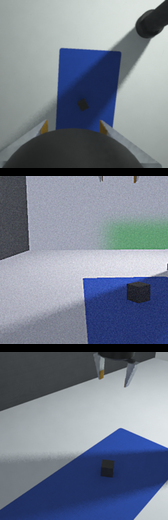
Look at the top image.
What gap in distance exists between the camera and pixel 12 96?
317 millimetres

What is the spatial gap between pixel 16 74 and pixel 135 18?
0.51 meters

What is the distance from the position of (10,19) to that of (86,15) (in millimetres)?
292

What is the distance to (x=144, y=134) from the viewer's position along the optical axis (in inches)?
15.31

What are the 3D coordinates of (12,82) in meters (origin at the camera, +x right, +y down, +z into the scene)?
(-0.300, -0.004, 0.312)

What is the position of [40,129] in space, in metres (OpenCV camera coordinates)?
(-0.046, 0.048, 0.084)

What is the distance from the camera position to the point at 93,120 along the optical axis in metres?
0.36

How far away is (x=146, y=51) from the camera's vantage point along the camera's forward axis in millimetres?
356

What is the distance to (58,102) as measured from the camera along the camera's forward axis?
1.114ft

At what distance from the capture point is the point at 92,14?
0.32m

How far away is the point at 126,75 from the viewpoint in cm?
35.7

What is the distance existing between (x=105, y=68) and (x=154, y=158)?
440 mm

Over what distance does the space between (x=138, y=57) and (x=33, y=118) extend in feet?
1.62

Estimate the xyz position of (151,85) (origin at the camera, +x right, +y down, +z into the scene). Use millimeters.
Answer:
(260, 5, 370)

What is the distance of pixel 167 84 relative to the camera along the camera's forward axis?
37.7cm

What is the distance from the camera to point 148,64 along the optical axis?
36.1 centimetres

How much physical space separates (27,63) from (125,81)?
1.313 ft
